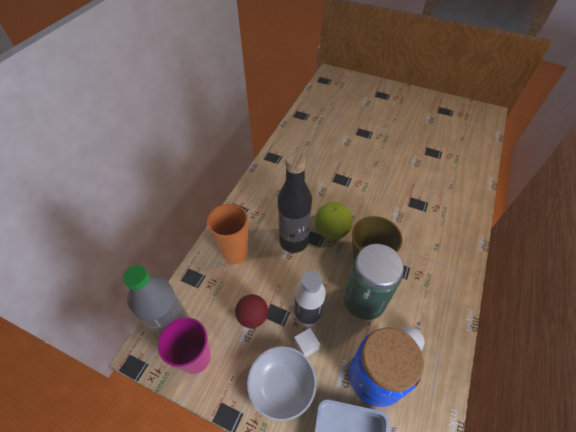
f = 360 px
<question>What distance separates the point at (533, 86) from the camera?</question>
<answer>81.3 inches</answer>
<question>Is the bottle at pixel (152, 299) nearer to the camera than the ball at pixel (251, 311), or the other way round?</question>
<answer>the bottle</answer>
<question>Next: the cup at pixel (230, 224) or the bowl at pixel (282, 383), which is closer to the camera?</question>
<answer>the bowl</answer>
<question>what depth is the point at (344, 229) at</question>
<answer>27.2 inches</answer>
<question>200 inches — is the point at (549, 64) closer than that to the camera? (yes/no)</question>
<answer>yes</answer>
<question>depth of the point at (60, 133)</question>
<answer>27.7 inches</answer>
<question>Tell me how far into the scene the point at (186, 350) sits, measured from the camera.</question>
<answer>23.6 inches</answer>
